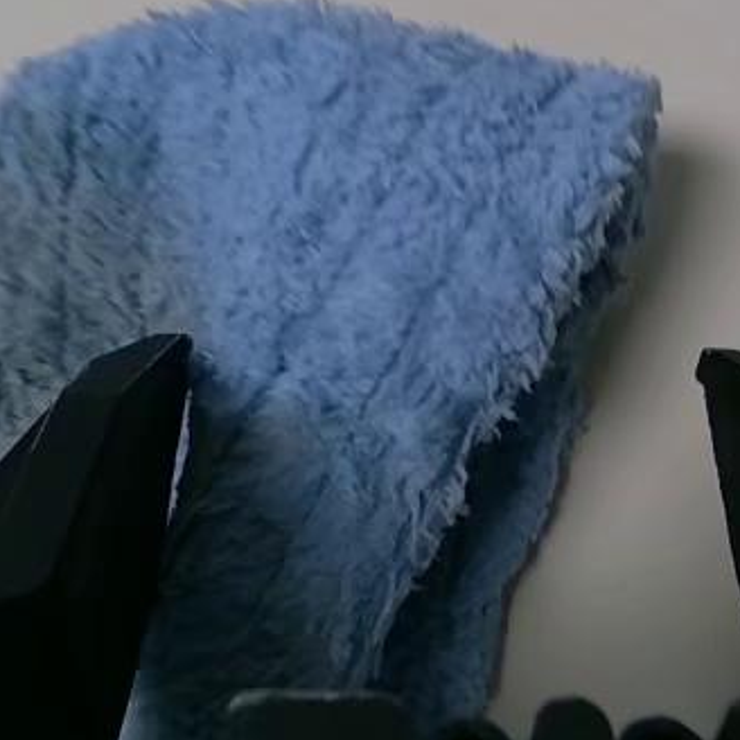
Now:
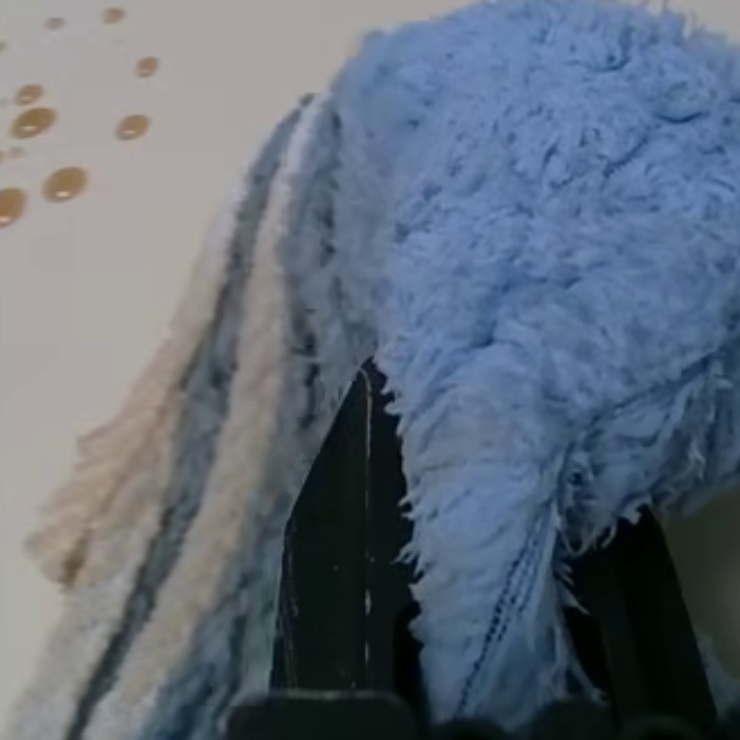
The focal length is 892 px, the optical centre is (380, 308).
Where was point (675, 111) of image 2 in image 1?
moved
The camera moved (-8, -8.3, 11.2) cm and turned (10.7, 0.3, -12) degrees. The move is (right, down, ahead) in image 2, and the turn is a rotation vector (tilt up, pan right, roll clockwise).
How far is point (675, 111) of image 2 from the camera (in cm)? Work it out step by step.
Match in image 1: it moved, so can't triangulate
Depth by eye ≈ 8.9 cm
